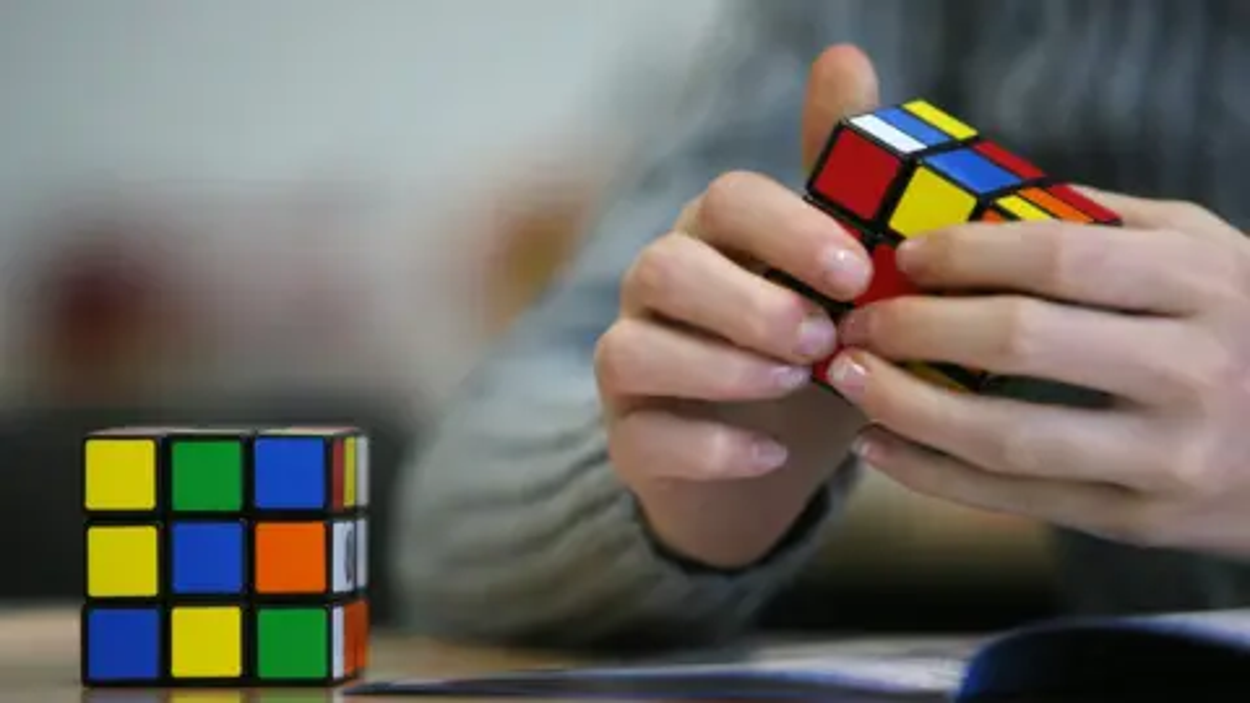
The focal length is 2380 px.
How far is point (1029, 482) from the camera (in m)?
0.507
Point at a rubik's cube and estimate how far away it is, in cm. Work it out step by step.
Location: (923, 199)
Endpoints: (769, 274), (1115, 214)
Apparent size = √((1115 − 769)² + (274 − 214)²) = 351 px
Real size ≈ 7.2 cm
Depth = focal length × real size / apparent size = 2380 × 7.2 / 351 = 48.8 cm
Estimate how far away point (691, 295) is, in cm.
52.6
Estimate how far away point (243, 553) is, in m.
0.521
